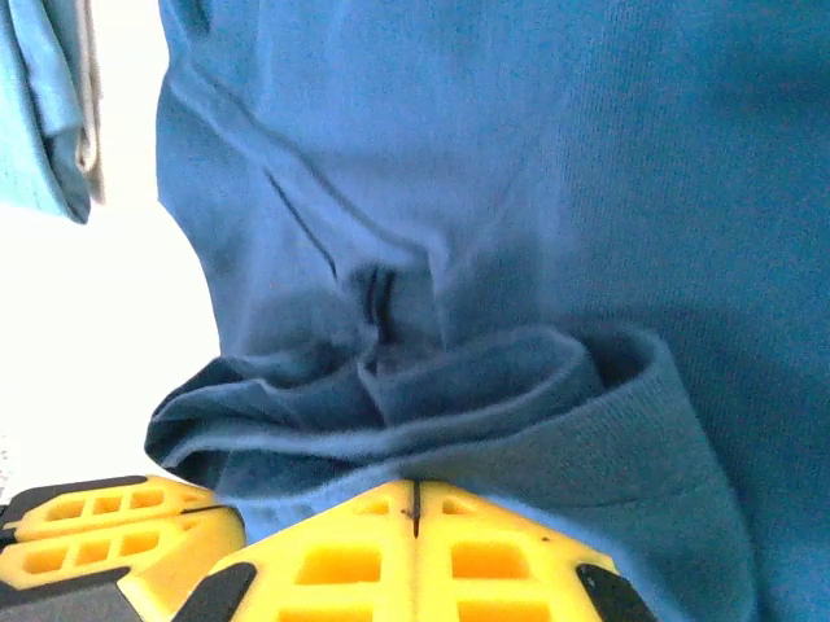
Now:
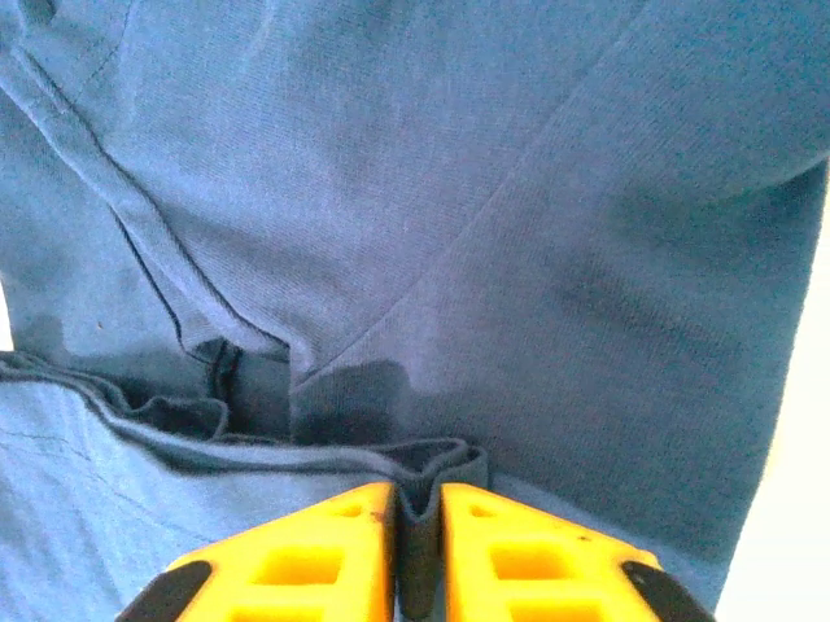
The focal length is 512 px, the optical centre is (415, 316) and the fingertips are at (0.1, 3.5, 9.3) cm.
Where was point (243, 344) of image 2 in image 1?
[388, 258]
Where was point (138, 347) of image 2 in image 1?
[303, 295]
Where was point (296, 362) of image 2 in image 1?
[435, 261]
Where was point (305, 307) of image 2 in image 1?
[436, 203]
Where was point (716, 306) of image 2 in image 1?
out of view
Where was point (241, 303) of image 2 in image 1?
[379, 217]
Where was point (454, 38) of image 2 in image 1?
out of view
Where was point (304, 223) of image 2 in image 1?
[423, 122]
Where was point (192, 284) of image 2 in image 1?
[338, 215]
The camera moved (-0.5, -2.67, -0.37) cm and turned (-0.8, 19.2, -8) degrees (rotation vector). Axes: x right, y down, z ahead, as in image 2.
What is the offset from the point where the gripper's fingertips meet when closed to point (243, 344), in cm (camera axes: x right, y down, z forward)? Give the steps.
Same point in image 1: (388, 258)
Lens distortion: small
Corrected for the turn = (388, 258) rotated by (0.8, -19.2, 8) degrees = (216, 230)
Shift in y = 230 - 344 = -114 px
Pixels from centre = 230 - 316 = -86 px
Depth = (focal length * move down - pixels from centre * move ahead) / shift = (512 * (-2.67) - (-86) * (-0.37)) / (-114) = (-1367.04 - 31.82) / (-114) = -1398.86 / (-114) = 12.3 cm
Right of the camera = (x - centre x) * depth / focal length = (243 - 415) * 12.3 / 512 = -4.1 cm
Down from the camera = (y - centre y) * depth / focal length = (344 - 316) * 12.3 / 512 = 0.7 cm
Offset = (right, down, depth) - fingertips = (-4.1, 0.7, 12.3) - (0.1, 3.5, 9.3) = (-4.2, -2.8, 3.0) cm
Would the fingertips close on that exact spot? no
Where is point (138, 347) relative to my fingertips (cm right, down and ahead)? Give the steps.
Same point in image 1: (303, 295)
Lens distortion: small
Corrected for the turn = (303, 295) rotated by (0.8, -19.2, 8) degrees = (107, 253)
Shift in y = 253 - 347 = -94 px
Pixels from centre = 253 - 316 = -63 px
Depth = (focal length * move down - pixels from centre * move ahead) / shift = (512 * (-2.67) - (-63) * (-0.37)) / (-94) = (-1367.04 - 23.31) / (-94) = -1390.35 / (-94) = 14.8 cm
Right of the camera = (x - centre x) * depth / focal length = (138 - 415) * 14.8 / 512 = -8.0 cm
Down from the camera = (y - centre y) * depth / focal length = (347 - 316) * 14.8 / 512 = 0.9 cm
Offset = (right, down, depth) - fingertips = (-8.0, 0.9, 14.8) - (0.1, 3.5, 9.3) = (-8.1, -2.6, 5.5) cm
Would the fingertips close on that exact spot? no
